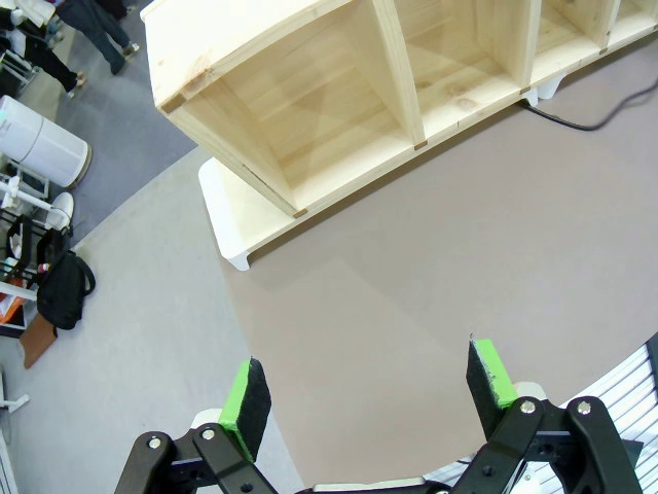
> Need depth of pixel (x=501, y=382) from the camera.
(a) 9.5 cm (b) 17.4 cm
(a)
> Need depth of pixel (x=118, y=162) from the camera.
(a) 205.7 cm (b) 77.1 cm (c) 126.0 cm (d) 47.2 cm
(a)
> Need depth of pixel (x=142, y=101) from the camera.
(a) 45.8 cm (b) 99.1 cm (c) 214.4 cm
(c)
